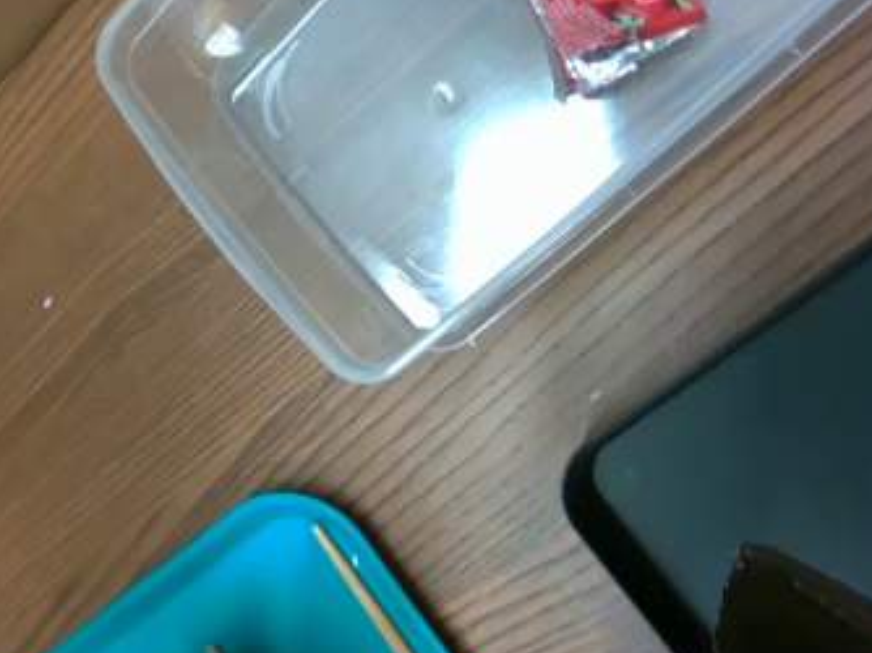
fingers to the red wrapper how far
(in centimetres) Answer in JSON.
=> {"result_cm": 33.1}
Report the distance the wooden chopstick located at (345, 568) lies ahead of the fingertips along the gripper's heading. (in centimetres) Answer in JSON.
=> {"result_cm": 24.7}
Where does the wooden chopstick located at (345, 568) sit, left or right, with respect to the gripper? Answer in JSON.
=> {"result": "right"}
